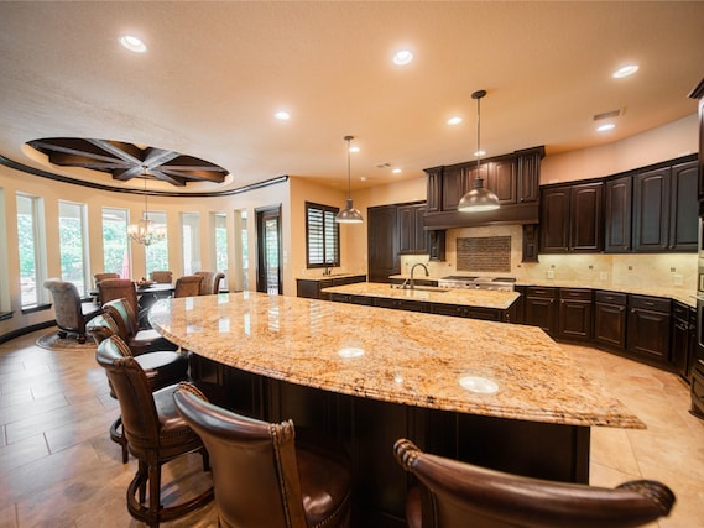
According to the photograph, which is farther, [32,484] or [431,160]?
[431,160]

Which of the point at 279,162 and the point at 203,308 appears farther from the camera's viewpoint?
the point at 279,162

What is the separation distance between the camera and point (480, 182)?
122 inches

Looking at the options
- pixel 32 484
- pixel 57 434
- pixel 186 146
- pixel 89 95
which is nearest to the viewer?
pixel 32 484

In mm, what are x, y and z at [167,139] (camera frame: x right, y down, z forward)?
(-2368, -1599, 3723)

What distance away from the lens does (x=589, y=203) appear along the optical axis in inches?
173

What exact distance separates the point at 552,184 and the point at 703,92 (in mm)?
2017

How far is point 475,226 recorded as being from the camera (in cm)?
509

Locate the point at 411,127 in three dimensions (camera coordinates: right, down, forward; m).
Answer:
(0.70, -1.64, 3.62)

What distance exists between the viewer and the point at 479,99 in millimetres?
2961

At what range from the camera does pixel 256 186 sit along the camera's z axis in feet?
20.7

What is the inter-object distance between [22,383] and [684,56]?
6694mm

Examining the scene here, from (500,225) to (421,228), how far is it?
1.42m

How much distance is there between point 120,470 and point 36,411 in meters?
1.43

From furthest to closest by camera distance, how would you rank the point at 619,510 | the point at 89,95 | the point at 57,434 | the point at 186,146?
the point at 186,146
the point at 89,95
the point at 57,434
the point at 619,510

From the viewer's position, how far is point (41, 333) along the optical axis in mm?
4932

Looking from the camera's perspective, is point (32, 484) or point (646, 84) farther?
point (646, 84)

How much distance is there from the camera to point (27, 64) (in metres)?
2.21

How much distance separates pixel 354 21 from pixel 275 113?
58.4 inches

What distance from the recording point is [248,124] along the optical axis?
11.0 feet

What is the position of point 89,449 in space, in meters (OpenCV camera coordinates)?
(-1.88, 1.33, 2.06)

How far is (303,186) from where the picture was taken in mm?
5924

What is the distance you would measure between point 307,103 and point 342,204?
4111 mm
